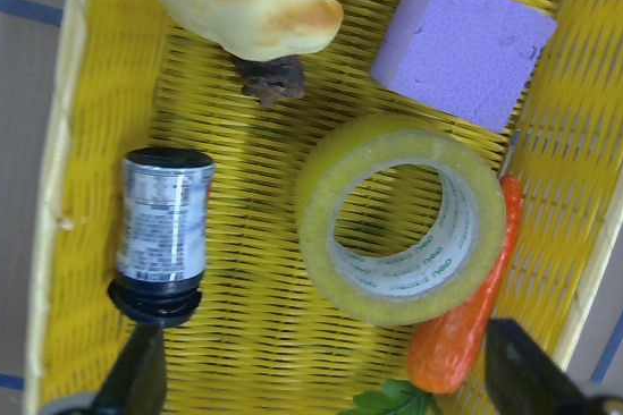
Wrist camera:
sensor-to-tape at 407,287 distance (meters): 0.30
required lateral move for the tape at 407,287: right
